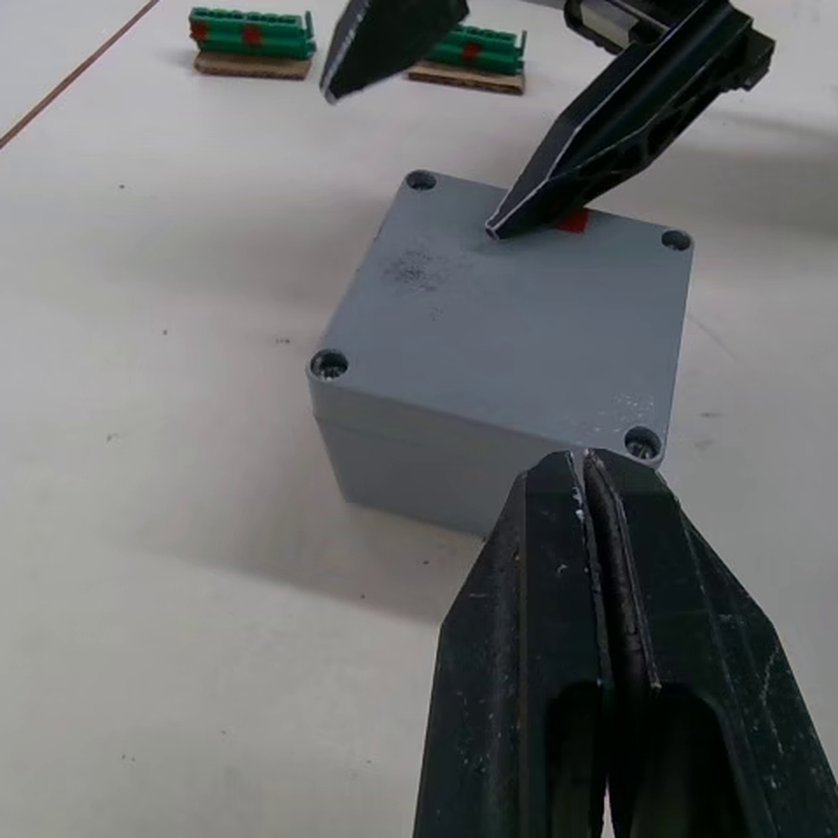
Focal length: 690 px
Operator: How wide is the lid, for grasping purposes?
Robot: 72 millimeters
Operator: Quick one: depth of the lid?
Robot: 148 millimeters
